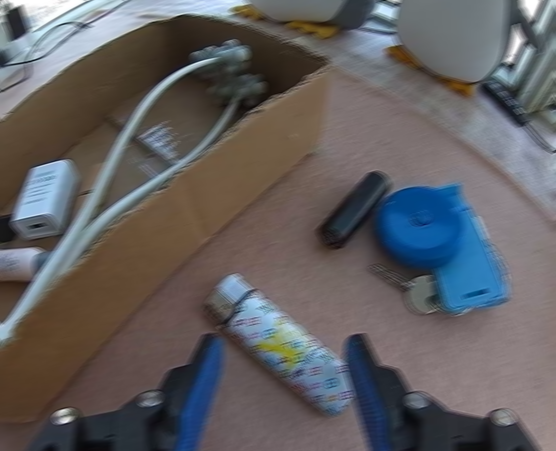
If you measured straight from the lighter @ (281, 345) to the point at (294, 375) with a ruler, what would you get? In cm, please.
1.5 cm

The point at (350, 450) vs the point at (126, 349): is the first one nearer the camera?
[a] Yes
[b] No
[a]

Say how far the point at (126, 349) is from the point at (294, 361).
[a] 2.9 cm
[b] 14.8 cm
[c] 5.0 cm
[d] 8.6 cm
[d]

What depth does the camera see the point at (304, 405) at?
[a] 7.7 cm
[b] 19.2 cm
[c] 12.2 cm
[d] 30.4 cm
[c]

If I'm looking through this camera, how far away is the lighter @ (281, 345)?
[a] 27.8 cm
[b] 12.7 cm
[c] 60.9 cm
[b]

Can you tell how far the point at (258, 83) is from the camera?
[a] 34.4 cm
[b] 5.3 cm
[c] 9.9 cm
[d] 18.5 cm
[d]

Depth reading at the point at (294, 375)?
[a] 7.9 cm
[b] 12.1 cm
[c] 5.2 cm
[b]

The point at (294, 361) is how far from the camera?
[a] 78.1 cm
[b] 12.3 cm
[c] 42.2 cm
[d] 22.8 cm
[b]

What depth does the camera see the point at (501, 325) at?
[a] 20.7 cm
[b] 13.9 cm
[b]

